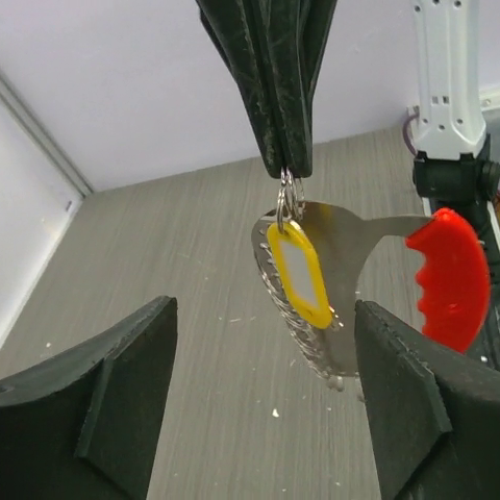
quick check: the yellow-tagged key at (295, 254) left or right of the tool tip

right

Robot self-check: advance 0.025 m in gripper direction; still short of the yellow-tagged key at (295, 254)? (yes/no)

no

